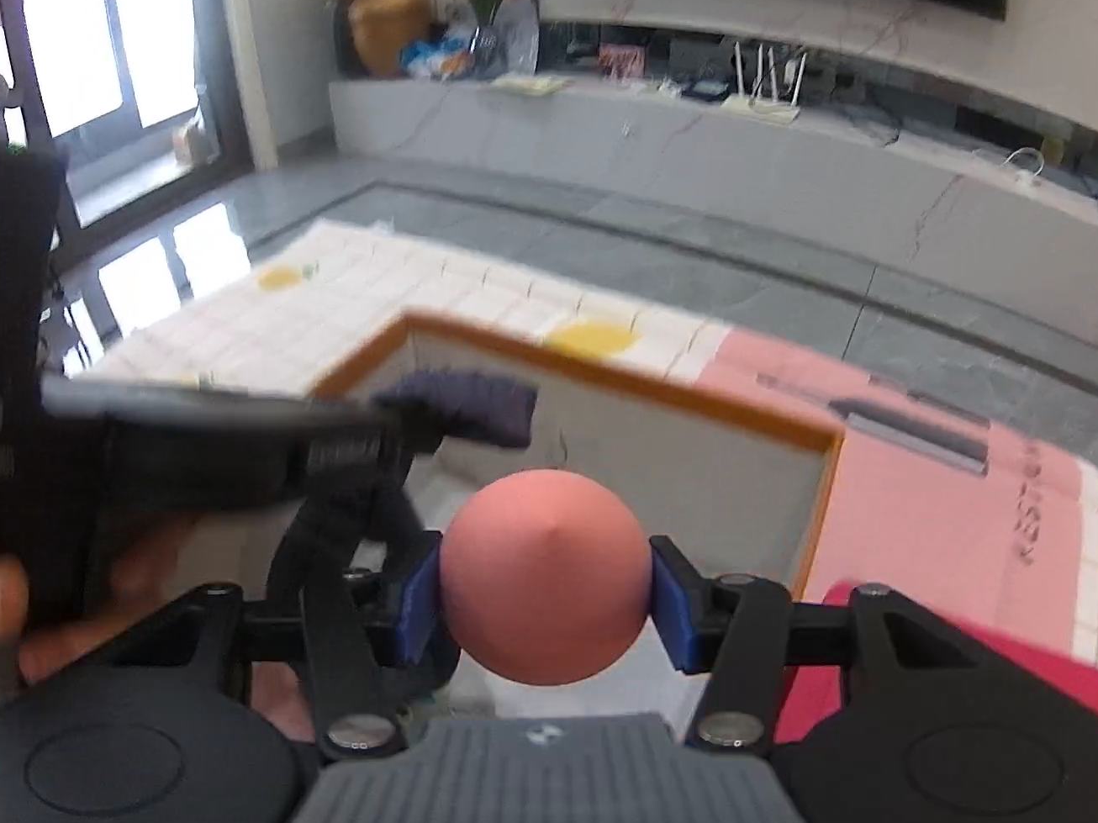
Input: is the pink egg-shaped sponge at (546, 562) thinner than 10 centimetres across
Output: Yes.
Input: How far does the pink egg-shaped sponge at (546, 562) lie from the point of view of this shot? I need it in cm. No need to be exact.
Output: Roughly 12 centimetres.
